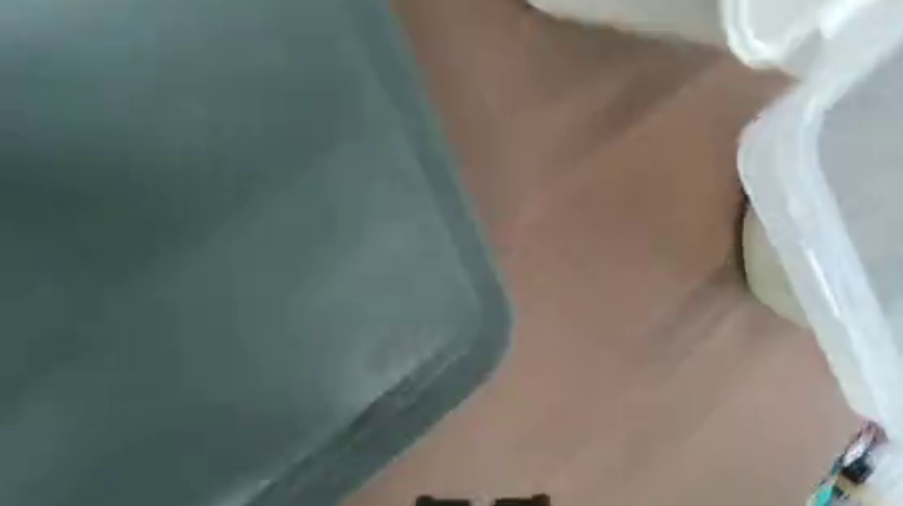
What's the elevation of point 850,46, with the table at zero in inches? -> 4
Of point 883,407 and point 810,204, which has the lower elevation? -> point 810,204
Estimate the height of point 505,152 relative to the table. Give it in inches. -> 0
